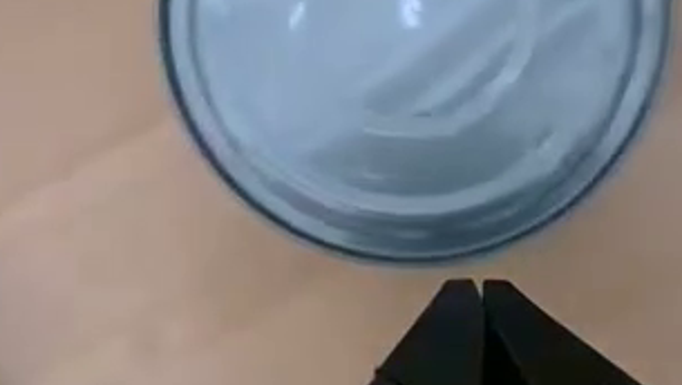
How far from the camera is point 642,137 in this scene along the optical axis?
146mm

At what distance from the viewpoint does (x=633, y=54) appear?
0.145m

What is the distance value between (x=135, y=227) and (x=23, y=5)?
0.055 metres

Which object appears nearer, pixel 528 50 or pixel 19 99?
pixel 528 50

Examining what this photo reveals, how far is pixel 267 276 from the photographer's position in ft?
0.522

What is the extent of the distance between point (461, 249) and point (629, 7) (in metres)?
0.061

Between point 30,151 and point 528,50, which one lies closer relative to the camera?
point 528,50

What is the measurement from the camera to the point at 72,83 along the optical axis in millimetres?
165

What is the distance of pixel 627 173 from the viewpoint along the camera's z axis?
5.79 inches

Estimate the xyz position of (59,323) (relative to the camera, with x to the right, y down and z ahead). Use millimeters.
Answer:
(-62, 29, 166)

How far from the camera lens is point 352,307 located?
15.7 centimetres

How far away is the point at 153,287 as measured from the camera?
163mm

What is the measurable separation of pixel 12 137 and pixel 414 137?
0.090 m

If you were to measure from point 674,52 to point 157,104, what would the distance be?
0.111 meters

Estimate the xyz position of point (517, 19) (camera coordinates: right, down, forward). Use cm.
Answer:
(3.6, -3.5, 14.6)

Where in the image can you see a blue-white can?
(414, 12)

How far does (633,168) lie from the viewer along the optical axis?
0.482 feet
